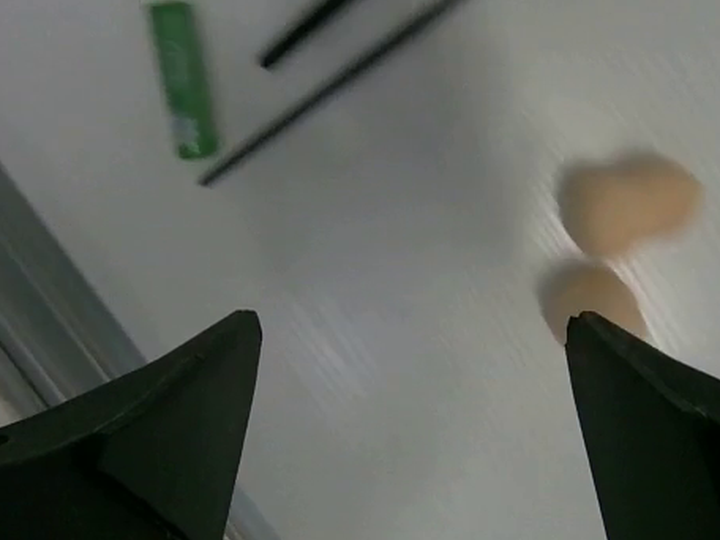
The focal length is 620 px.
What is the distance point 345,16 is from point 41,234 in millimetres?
186

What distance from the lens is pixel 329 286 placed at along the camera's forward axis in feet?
0.99

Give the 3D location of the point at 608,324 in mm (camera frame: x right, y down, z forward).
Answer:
(54, 12, 131)

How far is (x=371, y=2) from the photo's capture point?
267 millimetres

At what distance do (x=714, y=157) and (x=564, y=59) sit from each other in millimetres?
79

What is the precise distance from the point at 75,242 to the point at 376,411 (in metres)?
0.17

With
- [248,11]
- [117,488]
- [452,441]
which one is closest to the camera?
[117,488]

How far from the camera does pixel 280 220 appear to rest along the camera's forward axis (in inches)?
11.78

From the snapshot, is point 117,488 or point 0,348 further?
point 0,348

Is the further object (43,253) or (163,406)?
(43,253)

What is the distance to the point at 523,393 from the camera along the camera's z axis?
298mm

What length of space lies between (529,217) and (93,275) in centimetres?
21.6

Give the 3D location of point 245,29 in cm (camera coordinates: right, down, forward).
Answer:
(-5.1, -10.9, 28.0)

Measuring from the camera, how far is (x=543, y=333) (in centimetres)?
28.9

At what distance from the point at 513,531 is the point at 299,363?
5.46 inches

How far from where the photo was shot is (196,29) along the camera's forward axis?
282mm

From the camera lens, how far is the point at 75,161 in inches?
12.25

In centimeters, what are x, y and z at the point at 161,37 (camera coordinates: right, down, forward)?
(-8.5, -10.1, 27.1)

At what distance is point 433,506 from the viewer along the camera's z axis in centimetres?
32.1

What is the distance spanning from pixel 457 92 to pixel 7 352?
268mm

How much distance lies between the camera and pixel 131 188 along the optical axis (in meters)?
0.31

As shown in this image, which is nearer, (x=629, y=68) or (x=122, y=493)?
(x=122, y=493)

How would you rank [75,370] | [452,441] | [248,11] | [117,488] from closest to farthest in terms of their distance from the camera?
[117,488] < [248,11] < [452,441] < [75,370]
